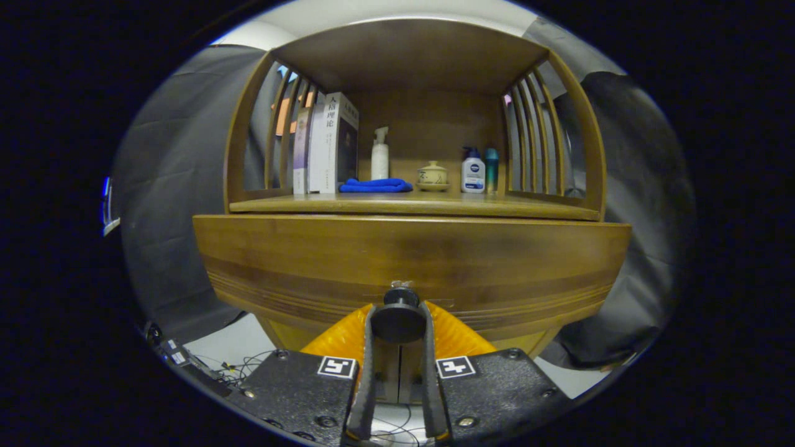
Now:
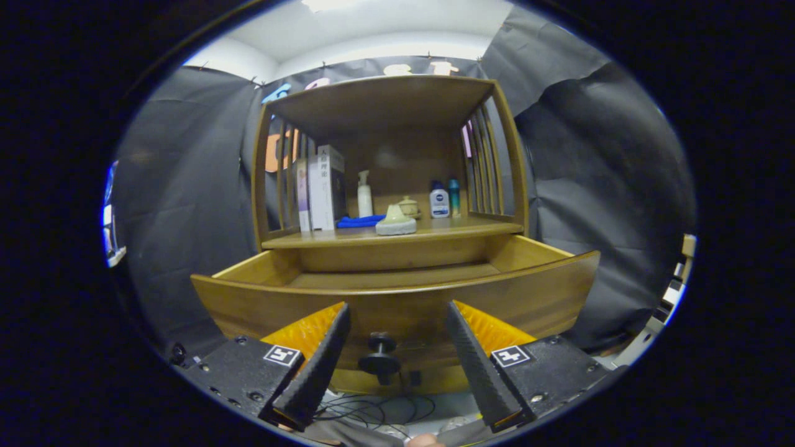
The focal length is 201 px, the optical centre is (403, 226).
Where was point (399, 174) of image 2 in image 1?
[422, 140]
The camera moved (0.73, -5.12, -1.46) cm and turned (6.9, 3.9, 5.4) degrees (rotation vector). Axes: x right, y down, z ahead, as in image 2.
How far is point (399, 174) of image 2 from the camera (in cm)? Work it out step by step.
Match in image 1: (422, 140)
Lens distortion: too large to triangulate
Estimated depth: about 65.8 cm
